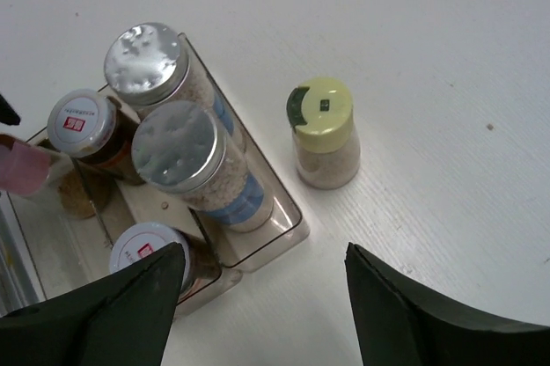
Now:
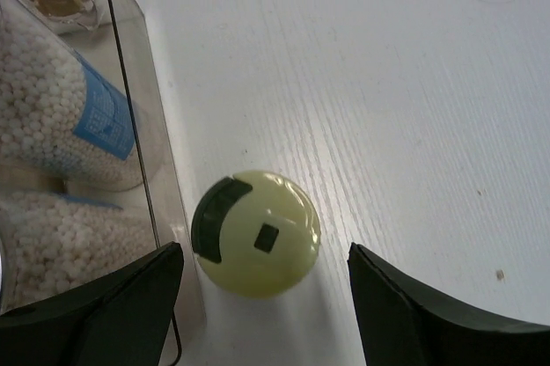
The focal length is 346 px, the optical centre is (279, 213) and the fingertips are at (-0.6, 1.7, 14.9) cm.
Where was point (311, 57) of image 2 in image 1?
[313, 55]
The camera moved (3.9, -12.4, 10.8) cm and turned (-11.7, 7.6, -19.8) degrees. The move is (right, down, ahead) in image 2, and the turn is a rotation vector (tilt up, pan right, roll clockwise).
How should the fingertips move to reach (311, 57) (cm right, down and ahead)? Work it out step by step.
In image 1: (313, 55)
Lens distortion: small
With the camera's turn undone = (313, 55) rotated by (11.7, -7.6, 19.8) degrees = (339, -20)
Disparity in y = -20 - 57 = -77 px
Pixels from centre = -20 - 213 = -233 px
Depth = (focal length * move down - pixels from centre * move ahead) / disparity = (346 * (-12.4) - (-233) * 10.8) / (-77) = (-4290.4 - (-2516.4)) / (-77) = -1774 / (-77) = 23.0 cm
Right of the camera = (x - centre x) * depth / focal length = (311 - 279) * 23.0 / 346 = 2.1 cm
Down from the camera = (y - centre y) * depth / focal length = (57 - 213) * 23.0 / 346 = -10.4 cm
From the fingertips = (right, down, depth) - fingertips = (2.1, -10.4, 23.0) - (-0.6, 1.7, 14.9) = (2.7, -12.1, 8.1) cm
Between the fingers? no
